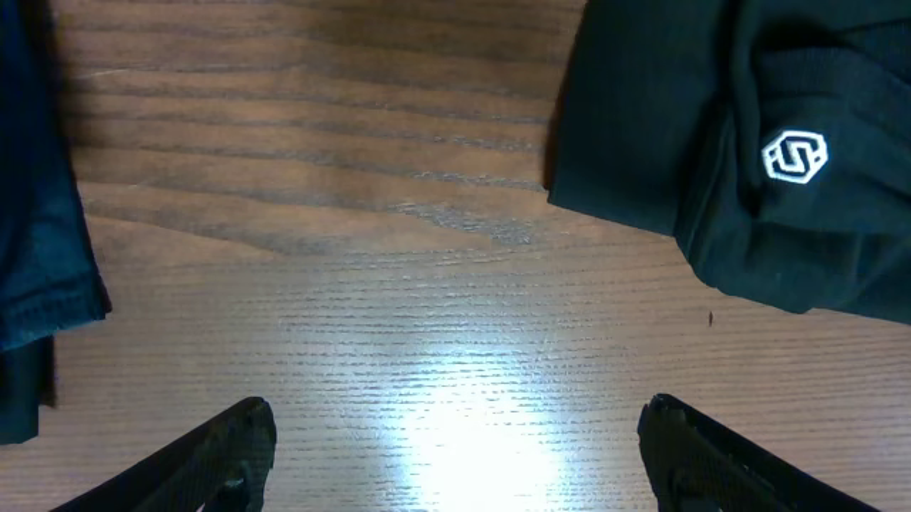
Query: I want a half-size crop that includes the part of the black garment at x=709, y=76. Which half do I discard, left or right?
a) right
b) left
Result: b
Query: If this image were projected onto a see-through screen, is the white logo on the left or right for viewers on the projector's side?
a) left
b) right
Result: b
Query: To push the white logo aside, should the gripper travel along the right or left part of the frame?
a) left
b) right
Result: b
